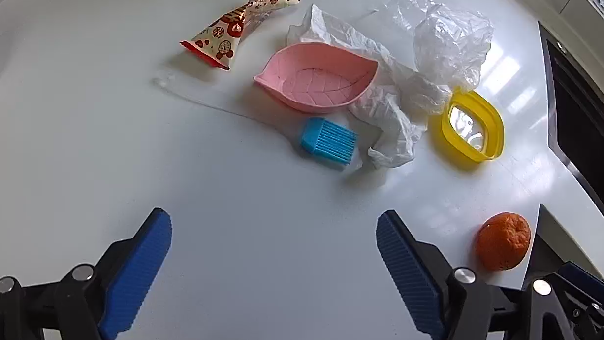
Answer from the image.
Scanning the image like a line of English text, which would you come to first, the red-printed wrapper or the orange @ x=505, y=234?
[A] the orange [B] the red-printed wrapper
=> [B]
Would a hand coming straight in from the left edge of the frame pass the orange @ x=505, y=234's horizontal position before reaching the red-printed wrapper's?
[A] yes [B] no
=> [B]
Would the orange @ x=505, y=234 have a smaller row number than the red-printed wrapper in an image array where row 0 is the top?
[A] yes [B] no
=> [B]
